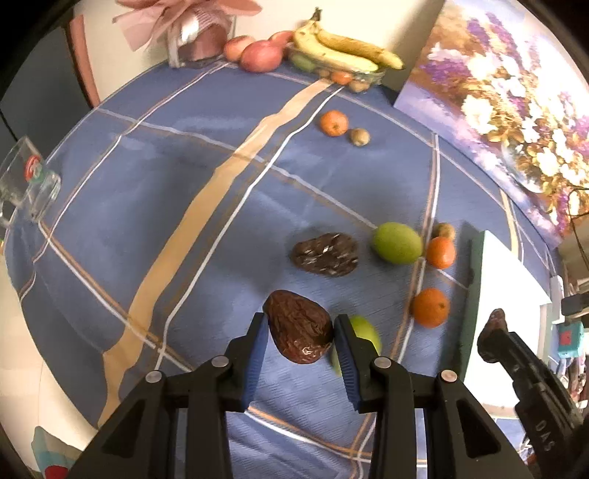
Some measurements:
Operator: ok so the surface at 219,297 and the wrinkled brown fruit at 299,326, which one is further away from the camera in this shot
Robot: That's the surface at 219,297.
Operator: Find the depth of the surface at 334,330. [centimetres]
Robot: I'd estimate 11.0 cm.
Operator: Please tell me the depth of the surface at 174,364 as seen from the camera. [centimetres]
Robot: About 15.2 cm.
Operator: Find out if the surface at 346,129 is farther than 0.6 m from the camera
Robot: no
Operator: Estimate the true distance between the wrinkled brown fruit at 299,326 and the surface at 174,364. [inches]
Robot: 4.9 in or so.
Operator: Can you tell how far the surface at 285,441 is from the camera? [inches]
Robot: Roughly 5.6 in from the viewpoint.
